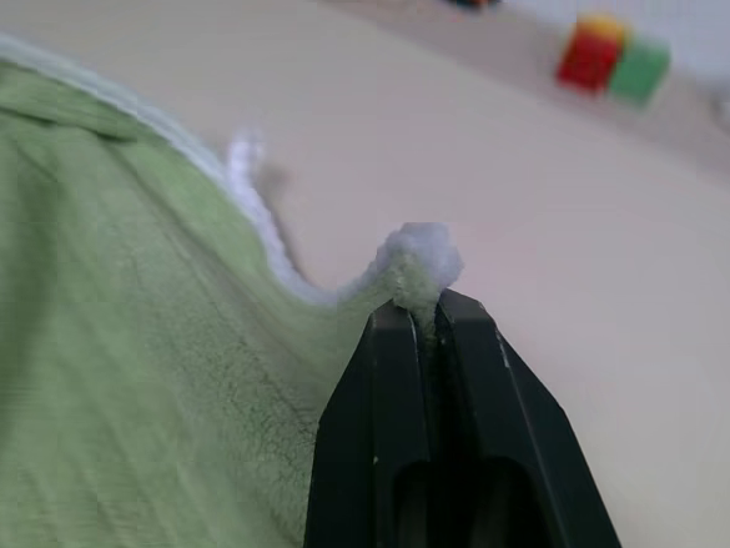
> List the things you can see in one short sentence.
I can see a green cloth with a white edge, a black gripper, a pale tabletop, some red, green and yellow blocks, and a small dark object at the top edge.
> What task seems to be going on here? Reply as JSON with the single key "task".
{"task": "picking up or moving a cloth by its edge"}
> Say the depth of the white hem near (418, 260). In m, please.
0.091 m, roughly.
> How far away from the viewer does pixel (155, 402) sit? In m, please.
I'd say 0.145 m.
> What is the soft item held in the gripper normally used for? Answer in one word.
Drying
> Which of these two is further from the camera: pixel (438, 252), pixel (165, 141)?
The more distant is pixel (165, 141).
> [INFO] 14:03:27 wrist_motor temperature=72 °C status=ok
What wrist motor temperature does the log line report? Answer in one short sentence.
The log line reports a wrist motor temperature of 72 °C.
